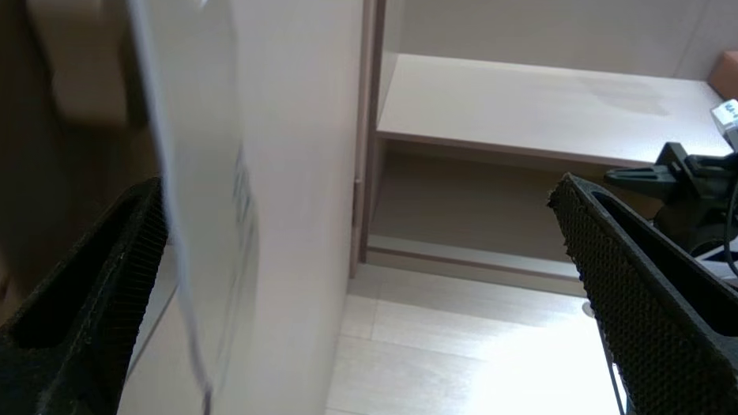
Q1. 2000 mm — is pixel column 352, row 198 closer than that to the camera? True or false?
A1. True

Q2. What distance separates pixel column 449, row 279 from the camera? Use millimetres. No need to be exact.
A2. 1385 mm from the camera.

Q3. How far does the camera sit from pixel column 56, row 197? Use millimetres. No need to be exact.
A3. Approximately 116 mm.

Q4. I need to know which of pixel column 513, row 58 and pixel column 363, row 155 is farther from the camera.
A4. Pixel column 513, row 58 is deeper.

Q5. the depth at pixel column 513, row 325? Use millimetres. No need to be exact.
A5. Roughly 1275 mm.

